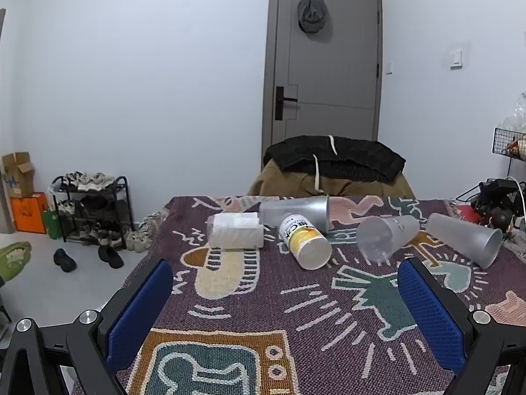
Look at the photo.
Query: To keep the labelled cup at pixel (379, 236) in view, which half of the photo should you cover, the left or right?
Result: left
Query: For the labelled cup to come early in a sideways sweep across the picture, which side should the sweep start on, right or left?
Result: right
